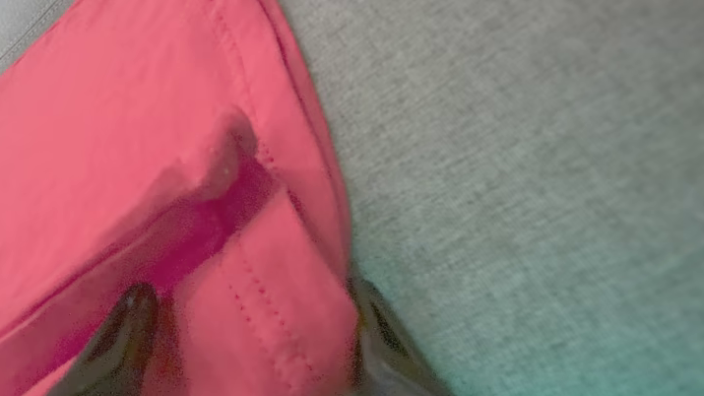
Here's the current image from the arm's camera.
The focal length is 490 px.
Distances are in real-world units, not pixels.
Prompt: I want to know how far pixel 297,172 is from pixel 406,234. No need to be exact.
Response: 3 cm

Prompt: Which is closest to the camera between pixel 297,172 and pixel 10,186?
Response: pixel 297,172

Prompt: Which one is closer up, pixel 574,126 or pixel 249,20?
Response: pixel 574,126

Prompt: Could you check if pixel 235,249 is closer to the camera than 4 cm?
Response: no

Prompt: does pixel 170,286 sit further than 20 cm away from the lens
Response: no

